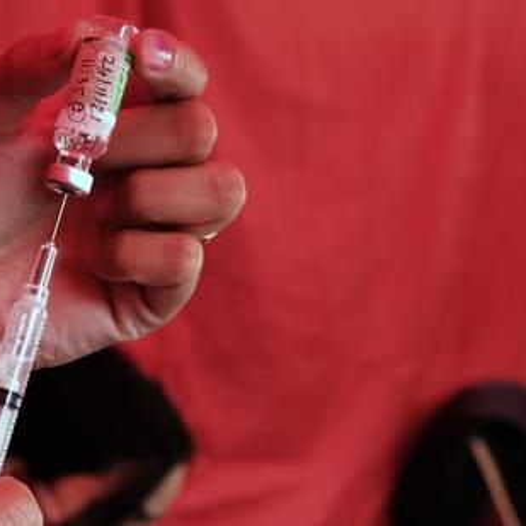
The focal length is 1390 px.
**Check the length of the vaccine vial. I need it in m. Use a full sentence.**
The estimated length of the vaccine vial is 0.046m.

**What's the distance from my viewpoint to the syringe? I need it in m. Use a full sentence.**
From the viewpoint of this photo, the syringe is 0.371m away.

**What is the distance between the camera and the vaccine vial? I need it in m. Use a full sentence.**
Relative to the camera, the vaccine vial sits at a depth of 0.351m.

